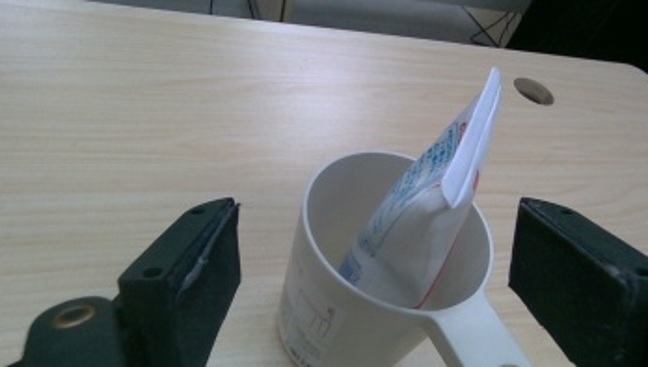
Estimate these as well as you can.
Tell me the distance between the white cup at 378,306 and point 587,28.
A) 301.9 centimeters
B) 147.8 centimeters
B)
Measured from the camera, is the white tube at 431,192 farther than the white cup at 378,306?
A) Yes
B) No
B)
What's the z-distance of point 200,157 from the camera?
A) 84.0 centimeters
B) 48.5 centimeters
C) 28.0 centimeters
C)
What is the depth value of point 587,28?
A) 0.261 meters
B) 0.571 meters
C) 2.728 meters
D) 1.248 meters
D)
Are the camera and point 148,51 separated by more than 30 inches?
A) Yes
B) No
B)
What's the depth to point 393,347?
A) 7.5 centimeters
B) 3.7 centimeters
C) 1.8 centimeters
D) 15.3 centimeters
D)
